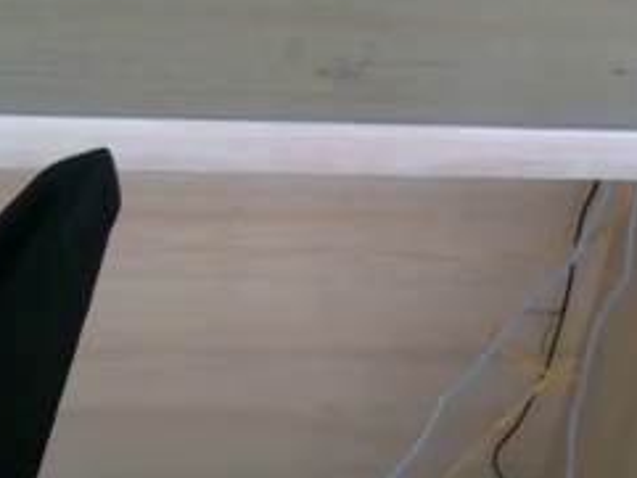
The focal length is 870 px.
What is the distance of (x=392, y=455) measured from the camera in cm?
108.4

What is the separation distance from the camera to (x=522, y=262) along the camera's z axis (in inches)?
34.63

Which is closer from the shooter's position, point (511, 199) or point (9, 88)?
point (9, 88)

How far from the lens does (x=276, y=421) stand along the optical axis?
3.417 feet

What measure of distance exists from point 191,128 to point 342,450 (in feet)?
2.853

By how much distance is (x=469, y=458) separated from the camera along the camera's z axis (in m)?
1.079

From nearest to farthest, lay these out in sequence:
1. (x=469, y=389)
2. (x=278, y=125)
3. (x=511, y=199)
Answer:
(x=278, y=125)
(x=511, y=199)
(x=469, y=389)

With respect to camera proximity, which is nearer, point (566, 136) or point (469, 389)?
point (566, 136)

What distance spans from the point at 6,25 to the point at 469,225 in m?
0.609

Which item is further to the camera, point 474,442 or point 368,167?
point 474,442

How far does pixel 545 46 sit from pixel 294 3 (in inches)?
3.65

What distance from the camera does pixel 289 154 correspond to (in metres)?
0.267

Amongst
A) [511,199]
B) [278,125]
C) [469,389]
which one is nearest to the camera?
[278,125]

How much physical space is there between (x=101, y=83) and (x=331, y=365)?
737 mm

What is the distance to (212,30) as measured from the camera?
297 millimetres

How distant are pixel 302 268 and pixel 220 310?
0.105 meters

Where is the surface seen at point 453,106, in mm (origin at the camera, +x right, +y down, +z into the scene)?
(42, -41, 267)

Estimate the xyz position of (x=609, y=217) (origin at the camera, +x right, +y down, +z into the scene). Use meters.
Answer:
(0.287, -0.019, 0.830)

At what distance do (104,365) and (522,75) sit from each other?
0.786 meters

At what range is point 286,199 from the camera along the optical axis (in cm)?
82.9

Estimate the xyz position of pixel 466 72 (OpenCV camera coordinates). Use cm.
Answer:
(4.9, -5.5, 28.2)

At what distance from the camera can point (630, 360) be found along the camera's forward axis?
0.830m

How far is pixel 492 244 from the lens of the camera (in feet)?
2.834
